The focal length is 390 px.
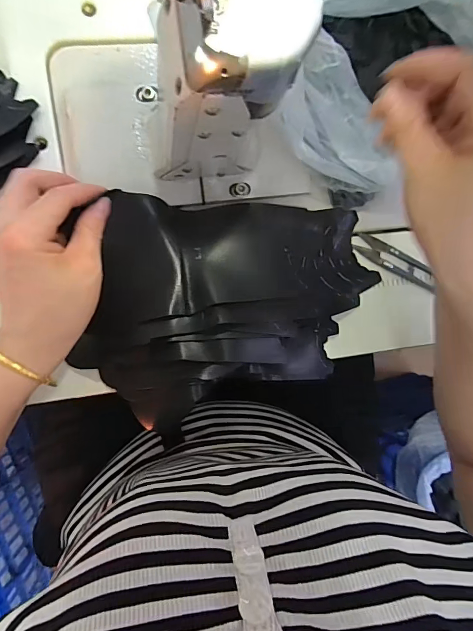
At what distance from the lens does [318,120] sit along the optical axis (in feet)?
0.966

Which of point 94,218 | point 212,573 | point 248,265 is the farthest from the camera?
point 248,265

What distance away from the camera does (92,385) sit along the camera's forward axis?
335 mm

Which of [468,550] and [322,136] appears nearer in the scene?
[468,550]

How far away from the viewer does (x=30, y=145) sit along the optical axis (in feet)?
1.052

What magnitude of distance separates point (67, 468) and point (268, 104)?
0.424 metres

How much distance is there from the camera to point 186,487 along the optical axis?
236 mm

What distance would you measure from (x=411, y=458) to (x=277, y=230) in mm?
449

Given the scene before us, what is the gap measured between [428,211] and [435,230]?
12mm

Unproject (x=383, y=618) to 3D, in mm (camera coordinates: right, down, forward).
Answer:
(68, 140, 180)

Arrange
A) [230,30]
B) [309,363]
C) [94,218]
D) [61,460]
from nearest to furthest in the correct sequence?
1. [230,30]
2. [94,218]
3. [309,363]
4. [61,460]

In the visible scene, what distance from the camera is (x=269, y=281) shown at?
316 millimetres

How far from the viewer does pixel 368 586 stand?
191 mm

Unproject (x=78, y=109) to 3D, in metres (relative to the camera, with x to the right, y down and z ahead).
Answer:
(-0.130, -0.169, 0.320)

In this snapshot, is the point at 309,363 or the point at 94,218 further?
the point at 309,363

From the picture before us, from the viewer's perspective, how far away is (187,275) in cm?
30.6

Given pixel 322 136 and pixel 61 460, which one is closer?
pixel 322 136

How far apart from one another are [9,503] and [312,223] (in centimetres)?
60.6

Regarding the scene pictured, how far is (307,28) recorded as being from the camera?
0.584ft

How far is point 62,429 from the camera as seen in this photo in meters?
0.452

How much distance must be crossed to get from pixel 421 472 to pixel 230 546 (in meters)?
0.454

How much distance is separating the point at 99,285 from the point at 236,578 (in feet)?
0.662

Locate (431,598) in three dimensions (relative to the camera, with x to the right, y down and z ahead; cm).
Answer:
(9.3, 13.5, 18.5)
